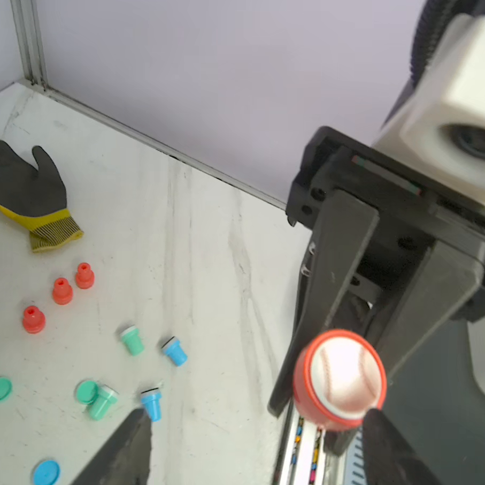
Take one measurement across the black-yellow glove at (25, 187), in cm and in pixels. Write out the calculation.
Real size: about 11.0 cm
Endpoints: (1, 211), (53, 162)
Apparent size = sqrt((53 - 1)^2 + (211 - 162)^2) = 71 px
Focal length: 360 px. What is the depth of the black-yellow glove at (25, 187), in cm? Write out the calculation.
Depth = focal length * real size / apparent size = 360 * 11.0 / 71 = 55.8 cm
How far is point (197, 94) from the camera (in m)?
0.73
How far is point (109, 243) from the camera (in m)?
0.60
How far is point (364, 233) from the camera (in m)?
0.14
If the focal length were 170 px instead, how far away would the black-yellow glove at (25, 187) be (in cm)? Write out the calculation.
Depth = focal length * real size / apparent size = 170 * 11.0 / 71 = 26.3 cm
